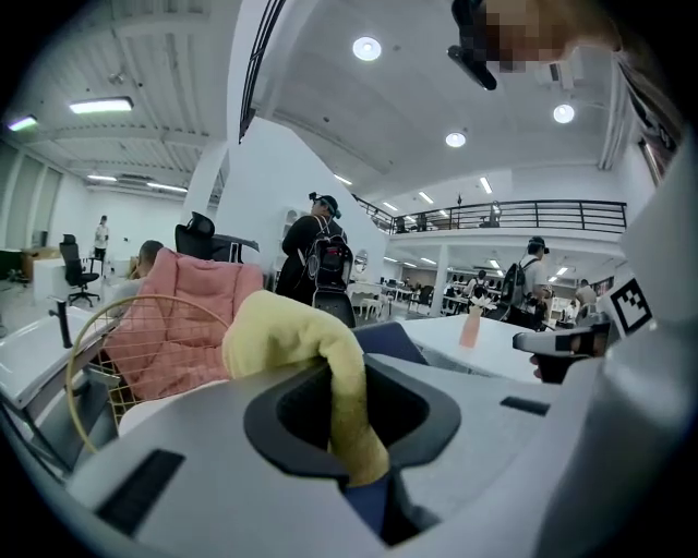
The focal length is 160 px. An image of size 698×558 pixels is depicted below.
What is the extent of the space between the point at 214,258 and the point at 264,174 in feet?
6.755

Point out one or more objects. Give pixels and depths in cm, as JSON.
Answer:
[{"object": "cloth", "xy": [296, 339], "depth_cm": 8.3}]

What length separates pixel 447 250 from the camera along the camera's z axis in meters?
4.971

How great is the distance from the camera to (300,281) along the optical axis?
1185 mm

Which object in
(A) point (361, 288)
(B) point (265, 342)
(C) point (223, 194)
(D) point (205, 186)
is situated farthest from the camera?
(A) point (361, 288)

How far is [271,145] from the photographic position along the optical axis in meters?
2.475

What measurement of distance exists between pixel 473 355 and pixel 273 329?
1.726 ft

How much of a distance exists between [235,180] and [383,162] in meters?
6.454

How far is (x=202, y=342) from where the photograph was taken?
663 millimetres

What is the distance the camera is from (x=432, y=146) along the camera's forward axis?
4.781 m

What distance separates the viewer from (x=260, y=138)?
234.1 centimetres

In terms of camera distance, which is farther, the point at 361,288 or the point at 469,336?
the point at 361,288

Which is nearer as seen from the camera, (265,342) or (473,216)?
(265,342)

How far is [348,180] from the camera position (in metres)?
8.135

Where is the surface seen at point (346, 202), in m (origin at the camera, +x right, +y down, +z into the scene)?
(-0.052, -1.704, 3.579)

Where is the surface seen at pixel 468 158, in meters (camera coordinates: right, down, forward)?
(4.137, -4.083, 4.212)

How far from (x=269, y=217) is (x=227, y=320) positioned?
2390mm

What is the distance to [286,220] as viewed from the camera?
2759mm
